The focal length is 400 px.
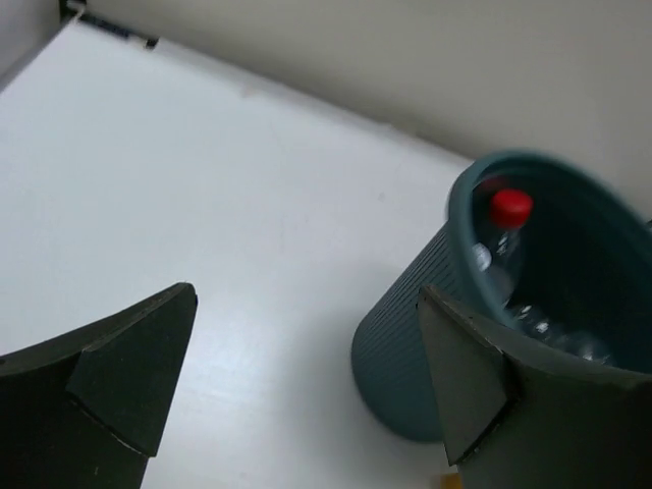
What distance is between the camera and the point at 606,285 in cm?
35.9

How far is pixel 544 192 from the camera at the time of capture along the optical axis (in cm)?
35.6

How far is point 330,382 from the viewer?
0.431 metres

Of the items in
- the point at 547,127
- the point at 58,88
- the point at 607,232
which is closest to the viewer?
the point at 607,232

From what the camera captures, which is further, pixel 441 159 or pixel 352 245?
pixel 441 159

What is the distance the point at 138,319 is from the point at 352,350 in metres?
0.362

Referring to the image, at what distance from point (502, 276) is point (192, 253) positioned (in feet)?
1.084

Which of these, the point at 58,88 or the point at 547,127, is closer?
the point at 58,88

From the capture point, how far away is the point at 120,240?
0.437 m

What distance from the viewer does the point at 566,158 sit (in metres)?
0.733

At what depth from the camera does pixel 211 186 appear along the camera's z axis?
0.517 metres

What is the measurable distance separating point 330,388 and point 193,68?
51.8cm

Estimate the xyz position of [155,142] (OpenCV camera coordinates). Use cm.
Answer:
(-21.4, -14.0, 52.3)

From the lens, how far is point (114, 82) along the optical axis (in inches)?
21.82

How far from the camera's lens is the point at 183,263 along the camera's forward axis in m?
0.449

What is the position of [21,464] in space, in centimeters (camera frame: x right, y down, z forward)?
(-5.1, 3.7, 6.8)

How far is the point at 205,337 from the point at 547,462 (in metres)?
0.383

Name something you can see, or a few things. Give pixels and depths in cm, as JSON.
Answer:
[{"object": "bin", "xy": [392, 346], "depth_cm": 35.3}]
